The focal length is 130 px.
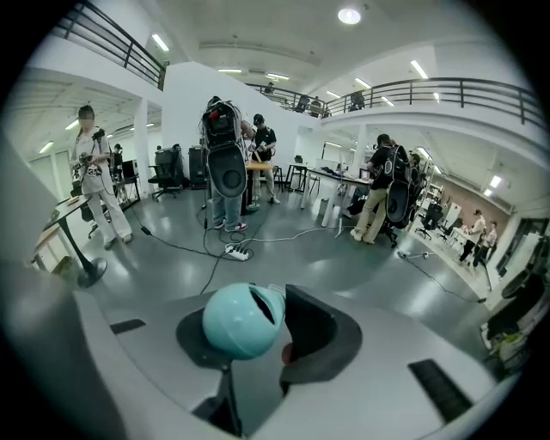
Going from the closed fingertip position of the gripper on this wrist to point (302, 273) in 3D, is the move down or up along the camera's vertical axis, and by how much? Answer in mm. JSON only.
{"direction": "down", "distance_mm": 417}

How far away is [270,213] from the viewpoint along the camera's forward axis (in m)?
2.045

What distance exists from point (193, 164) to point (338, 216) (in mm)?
3308

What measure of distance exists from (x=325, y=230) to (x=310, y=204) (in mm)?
927

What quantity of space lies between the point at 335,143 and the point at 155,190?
6.139 m

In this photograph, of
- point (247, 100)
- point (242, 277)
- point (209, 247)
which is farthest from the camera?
point (247, 100)

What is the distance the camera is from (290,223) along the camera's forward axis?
185.2 centimetres

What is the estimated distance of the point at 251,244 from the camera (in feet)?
4.446

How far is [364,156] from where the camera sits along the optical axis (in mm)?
2896

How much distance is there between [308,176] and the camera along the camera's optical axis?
2.094 meters

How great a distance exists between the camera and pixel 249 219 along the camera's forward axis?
181.1 centimetres

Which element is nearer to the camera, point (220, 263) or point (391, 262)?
point (220, 263)

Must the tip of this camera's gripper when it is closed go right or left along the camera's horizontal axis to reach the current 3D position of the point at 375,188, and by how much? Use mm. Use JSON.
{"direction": "right", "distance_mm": 1221}

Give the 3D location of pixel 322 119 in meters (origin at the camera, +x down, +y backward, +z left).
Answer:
(-3.446, -3.653, -1.631)

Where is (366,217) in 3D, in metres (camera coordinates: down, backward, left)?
(-0.033, -1.507, -1.205)

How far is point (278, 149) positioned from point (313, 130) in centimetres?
224.6

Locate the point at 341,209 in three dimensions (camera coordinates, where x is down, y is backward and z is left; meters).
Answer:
(-0.202, -2.215, -1.214)

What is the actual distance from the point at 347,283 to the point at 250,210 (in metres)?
1.634

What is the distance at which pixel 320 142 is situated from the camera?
14.695ft

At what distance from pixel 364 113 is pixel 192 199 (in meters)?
4.394

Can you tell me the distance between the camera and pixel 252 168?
1497 mm

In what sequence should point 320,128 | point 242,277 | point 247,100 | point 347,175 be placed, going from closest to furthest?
point 242,277
point 347,175
point 247,100
point 320,128

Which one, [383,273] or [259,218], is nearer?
[383,273]

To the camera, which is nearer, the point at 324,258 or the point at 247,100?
the point at 324,258

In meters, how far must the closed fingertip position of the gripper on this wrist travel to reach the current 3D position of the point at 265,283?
0.969

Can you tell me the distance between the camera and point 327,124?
364.4 centimetres

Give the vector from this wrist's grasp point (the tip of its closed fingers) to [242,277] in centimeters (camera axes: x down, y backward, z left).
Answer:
(40.7, -87.9, 25.4)
